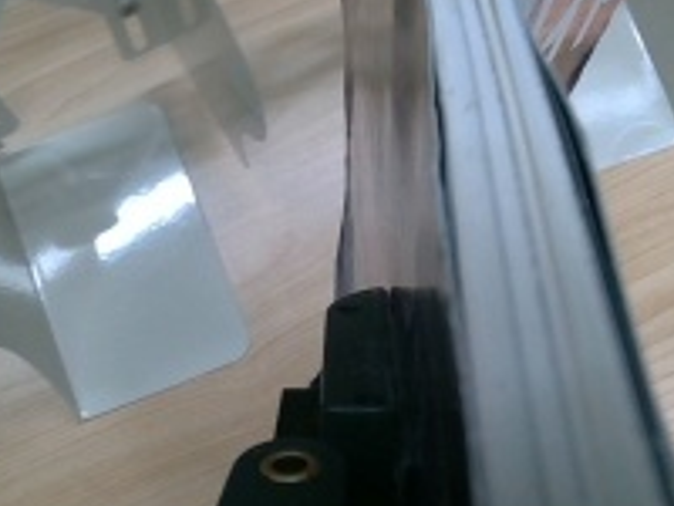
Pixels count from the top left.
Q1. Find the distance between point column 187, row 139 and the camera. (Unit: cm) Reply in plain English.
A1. Around 36.6cm.

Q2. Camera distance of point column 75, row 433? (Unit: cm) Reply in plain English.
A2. Around 32.8cm.

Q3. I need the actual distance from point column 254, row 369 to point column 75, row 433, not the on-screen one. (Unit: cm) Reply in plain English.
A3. Around 8.6cm.

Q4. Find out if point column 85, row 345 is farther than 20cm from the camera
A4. yes

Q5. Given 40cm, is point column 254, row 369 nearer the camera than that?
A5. yes

